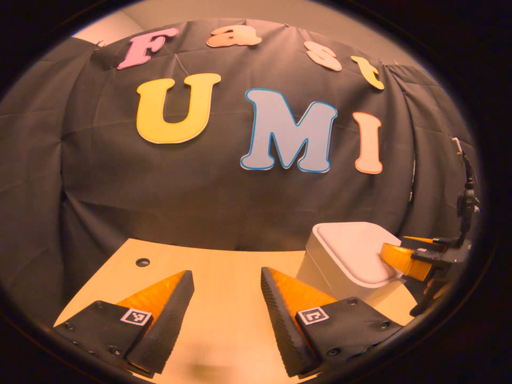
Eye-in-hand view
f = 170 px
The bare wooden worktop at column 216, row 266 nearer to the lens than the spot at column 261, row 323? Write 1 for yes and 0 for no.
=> 0
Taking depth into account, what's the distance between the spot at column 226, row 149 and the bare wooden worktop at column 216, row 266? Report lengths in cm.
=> 48.5
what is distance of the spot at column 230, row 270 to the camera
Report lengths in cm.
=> 56.5
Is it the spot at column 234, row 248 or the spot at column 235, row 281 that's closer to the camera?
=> spot at column 235, row 281
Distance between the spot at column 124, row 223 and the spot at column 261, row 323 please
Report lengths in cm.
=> 67.6
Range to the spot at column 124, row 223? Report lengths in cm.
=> 55.2
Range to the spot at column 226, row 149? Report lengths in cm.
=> 54.8
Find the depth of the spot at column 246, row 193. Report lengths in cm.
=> 59.5
